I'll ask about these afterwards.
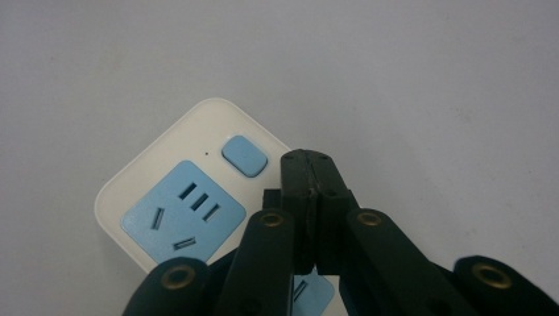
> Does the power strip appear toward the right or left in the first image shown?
left
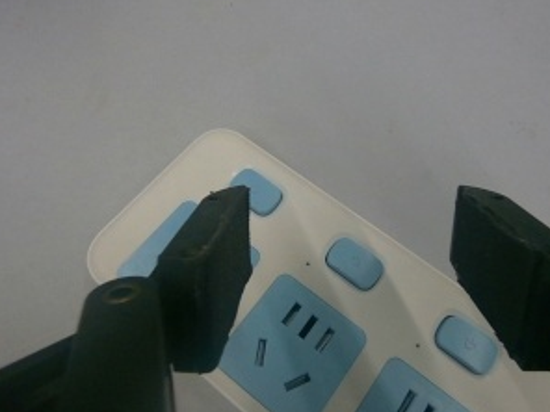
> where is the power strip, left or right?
right
